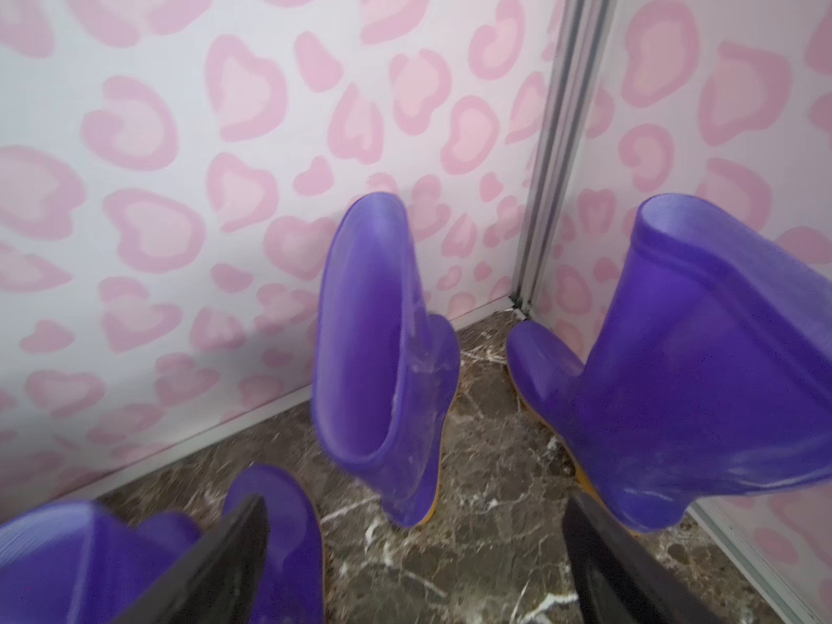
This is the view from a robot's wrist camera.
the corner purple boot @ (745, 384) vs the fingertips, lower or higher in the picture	Higher
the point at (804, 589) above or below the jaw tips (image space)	Below
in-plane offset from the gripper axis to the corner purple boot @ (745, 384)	Right 17.0 centimeters, down 2.3 centimeters
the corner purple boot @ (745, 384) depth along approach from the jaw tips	8.4 centimeters
